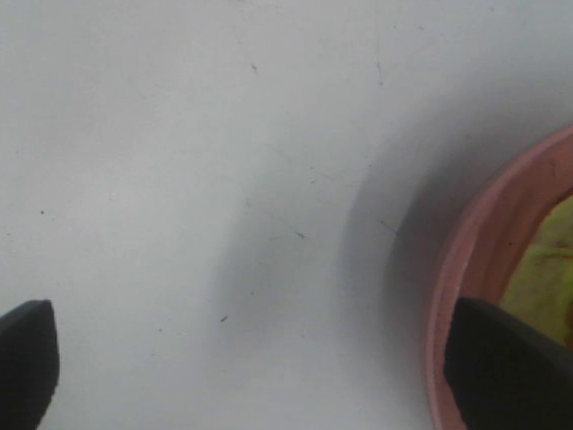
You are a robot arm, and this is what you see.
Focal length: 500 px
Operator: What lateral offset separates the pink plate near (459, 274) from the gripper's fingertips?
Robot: 9.6 cm to the right
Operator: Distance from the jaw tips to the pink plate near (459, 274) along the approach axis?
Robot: roughly 10.0 cm
